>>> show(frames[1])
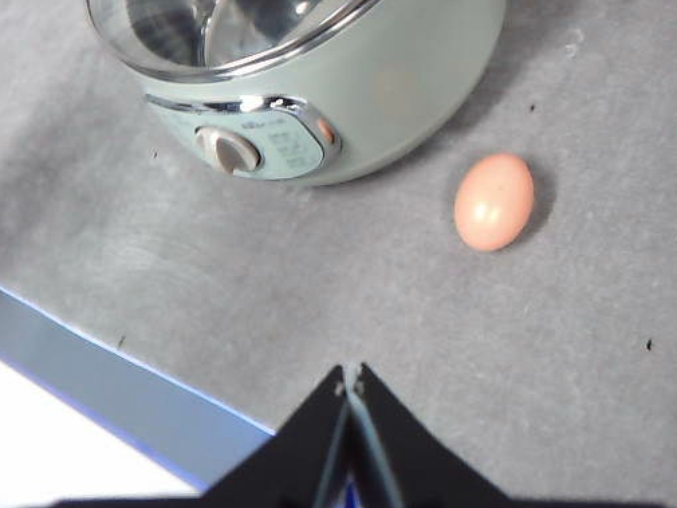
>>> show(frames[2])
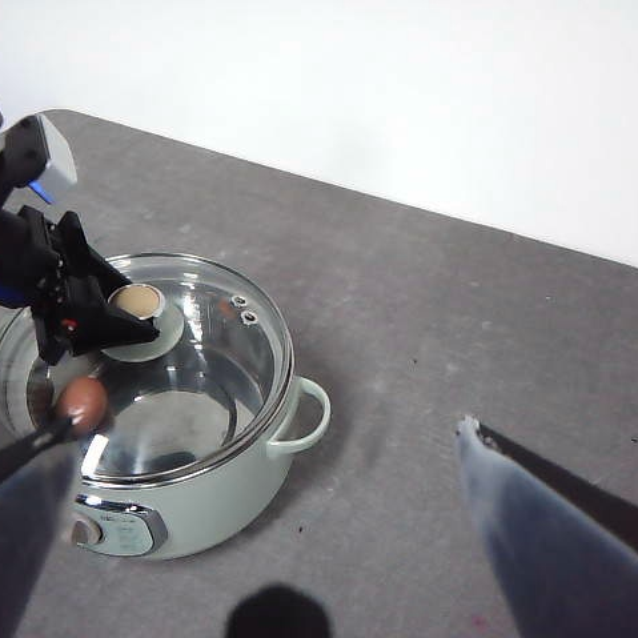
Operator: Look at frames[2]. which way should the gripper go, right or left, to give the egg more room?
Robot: right
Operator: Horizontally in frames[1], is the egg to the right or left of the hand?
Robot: right
